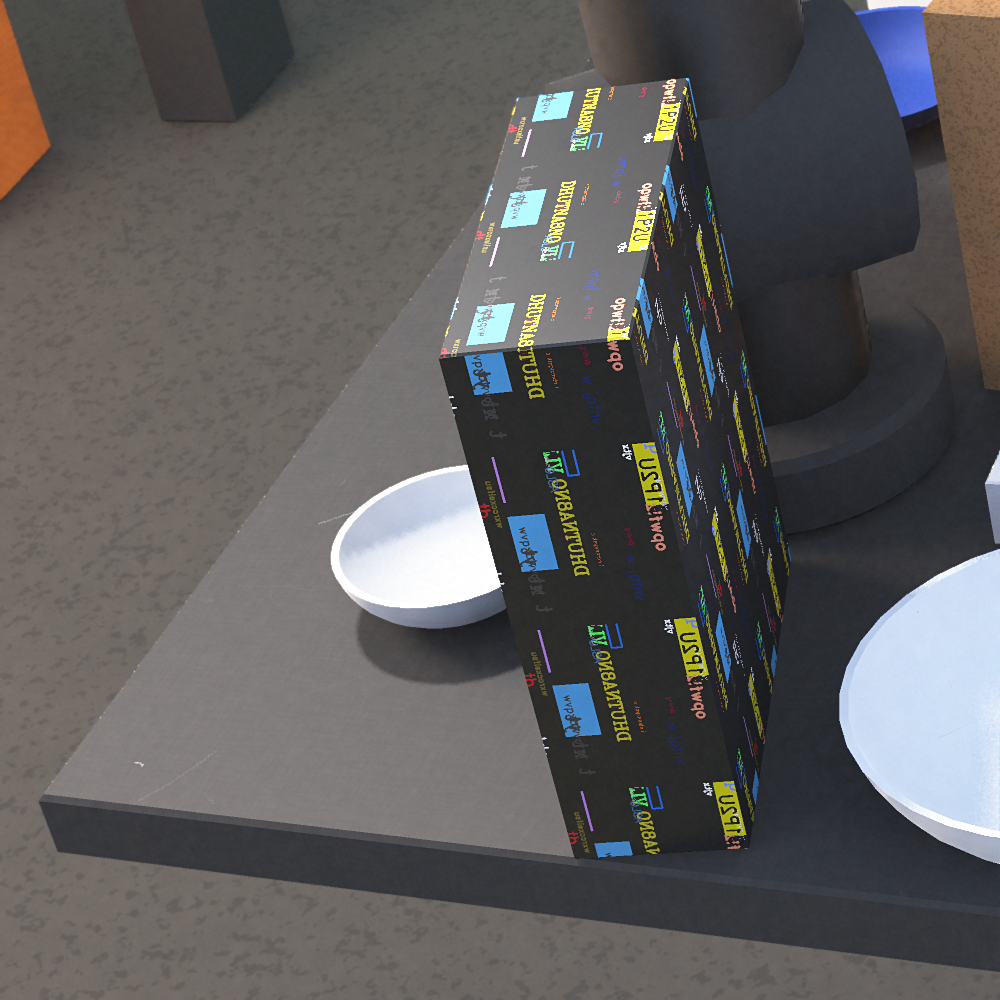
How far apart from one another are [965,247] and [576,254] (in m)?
0.28

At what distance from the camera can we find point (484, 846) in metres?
1.22

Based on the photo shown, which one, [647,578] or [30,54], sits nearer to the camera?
[647,578]

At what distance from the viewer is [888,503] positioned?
1332mm

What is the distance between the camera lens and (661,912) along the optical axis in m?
1.20

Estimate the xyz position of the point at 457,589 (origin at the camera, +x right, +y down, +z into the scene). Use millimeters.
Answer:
(-16, 35, 1341)

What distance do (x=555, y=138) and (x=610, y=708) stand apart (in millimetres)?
196

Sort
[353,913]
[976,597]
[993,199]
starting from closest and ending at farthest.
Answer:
[976,597], [993,199], [353,913]

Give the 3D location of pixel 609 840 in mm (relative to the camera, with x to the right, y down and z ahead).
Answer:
(38, 117, 1192)

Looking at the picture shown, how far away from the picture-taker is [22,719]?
277.2cm

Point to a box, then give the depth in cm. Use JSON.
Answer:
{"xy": [623, 468], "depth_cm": 109.8}

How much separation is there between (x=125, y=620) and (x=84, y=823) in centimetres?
156.6

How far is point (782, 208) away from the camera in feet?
4.15

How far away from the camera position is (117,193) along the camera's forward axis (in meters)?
3.48

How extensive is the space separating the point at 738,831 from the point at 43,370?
6.937 feet

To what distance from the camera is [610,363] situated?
107.5cm

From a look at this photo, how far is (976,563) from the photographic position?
3.975 ft

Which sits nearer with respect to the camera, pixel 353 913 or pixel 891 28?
pixel 891 28
